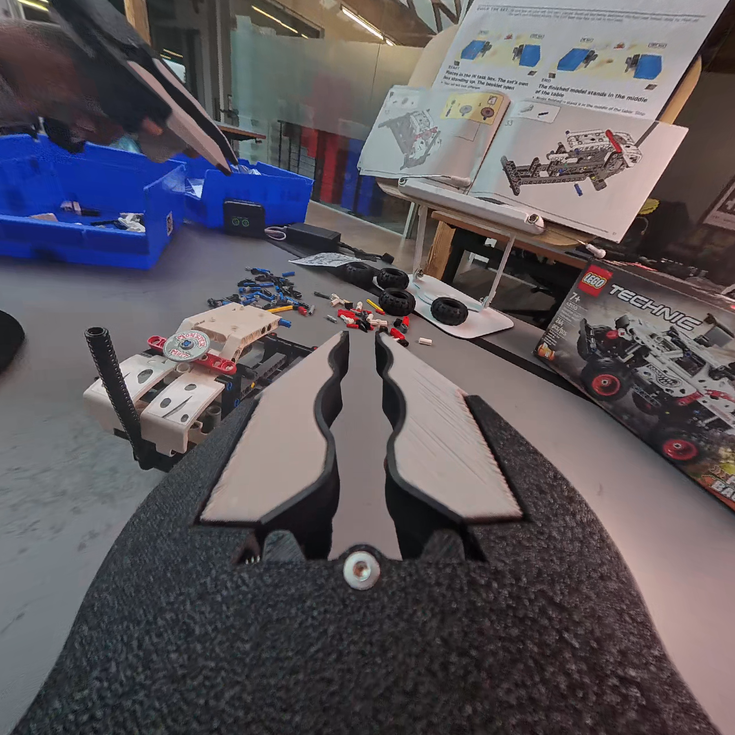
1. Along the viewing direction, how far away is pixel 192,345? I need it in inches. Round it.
7 in or so.
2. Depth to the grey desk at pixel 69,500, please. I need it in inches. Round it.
About 7 in.
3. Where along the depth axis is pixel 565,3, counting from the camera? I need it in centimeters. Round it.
Its depth is about 39 cm.
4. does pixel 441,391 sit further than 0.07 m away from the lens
Yes.
